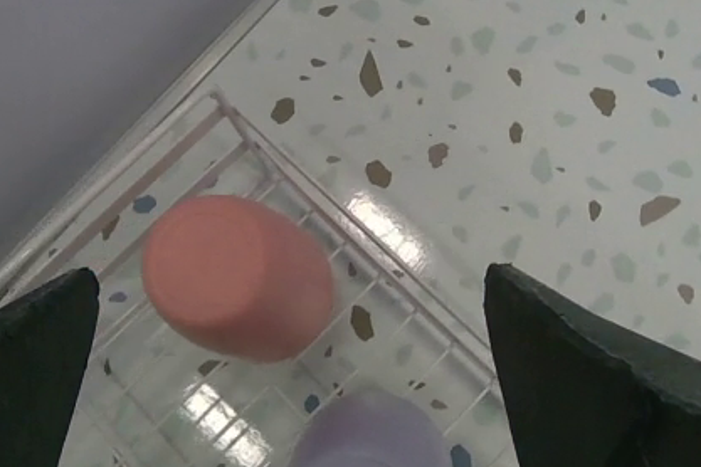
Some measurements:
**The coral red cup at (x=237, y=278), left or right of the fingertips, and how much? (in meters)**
Left: 0.026m.

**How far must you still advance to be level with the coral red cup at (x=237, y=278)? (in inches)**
2.2in.

